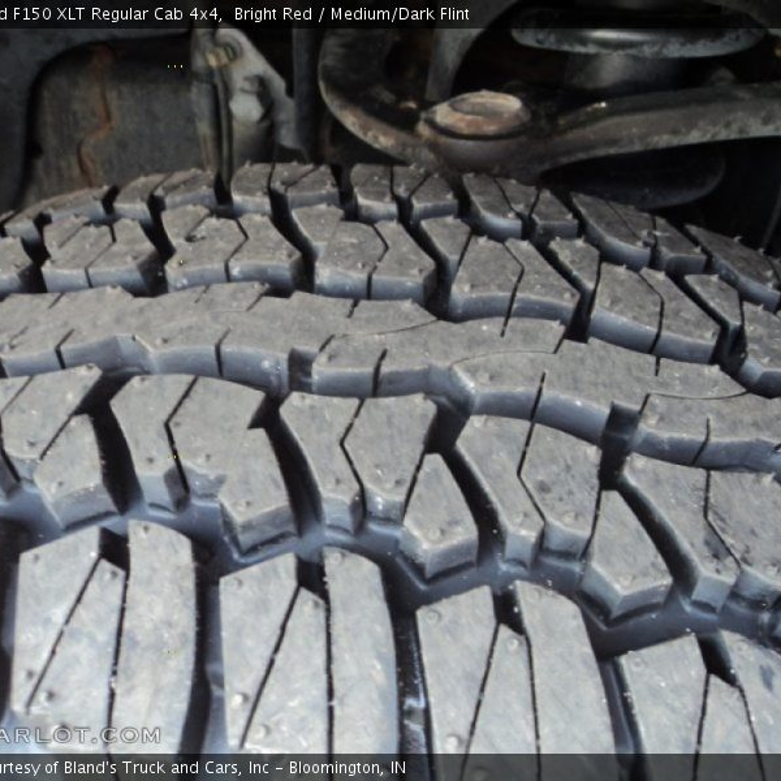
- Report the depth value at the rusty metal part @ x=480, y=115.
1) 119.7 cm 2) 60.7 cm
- 2
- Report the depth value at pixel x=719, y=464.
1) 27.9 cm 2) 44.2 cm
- 2
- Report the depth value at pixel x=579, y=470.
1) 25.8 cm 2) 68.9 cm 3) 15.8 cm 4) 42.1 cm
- 4
